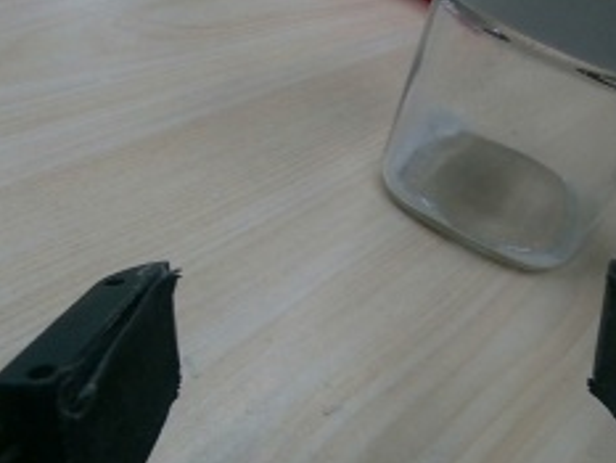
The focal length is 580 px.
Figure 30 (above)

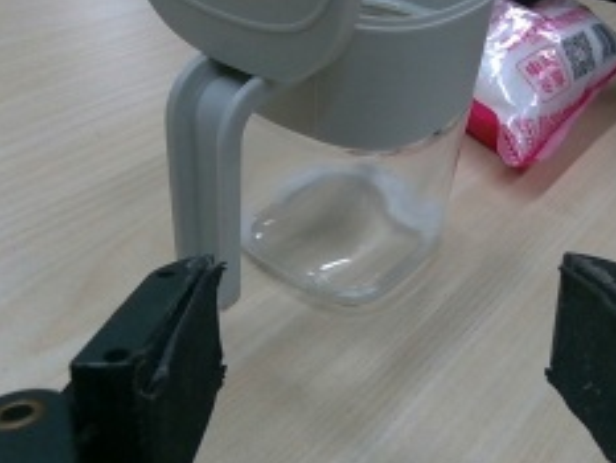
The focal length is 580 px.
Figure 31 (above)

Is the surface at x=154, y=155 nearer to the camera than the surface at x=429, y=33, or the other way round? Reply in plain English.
The surface at x=429, y=33 is closest.
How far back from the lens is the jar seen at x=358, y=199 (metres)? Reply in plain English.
It's 0.256m away.
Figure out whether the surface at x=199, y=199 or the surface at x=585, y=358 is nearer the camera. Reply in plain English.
The nearer one is the surface at x=585, y=358.
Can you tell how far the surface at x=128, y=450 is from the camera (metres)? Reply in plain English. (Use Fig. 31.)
Maybe 0.070m.
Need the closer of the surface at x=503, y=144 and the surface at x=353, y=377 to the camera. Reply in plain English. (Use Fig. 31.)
Looks like the surface at x=353, y=377.
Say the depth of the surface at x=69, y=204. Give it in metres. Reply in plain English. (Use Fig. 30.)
About 0.163m.
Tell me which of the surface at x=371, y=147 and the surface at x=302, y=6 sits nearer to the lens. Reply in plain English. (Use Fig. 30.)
It's the surface at x=371, y=147.
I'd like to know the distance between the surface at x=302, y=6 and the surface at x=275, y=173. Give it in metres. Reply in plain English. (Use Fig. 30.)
The distance is about 0.128m.
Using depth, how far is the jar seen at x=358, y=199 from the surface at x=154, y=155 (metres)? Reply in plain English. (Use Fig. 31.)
Straight line: 0.102m.
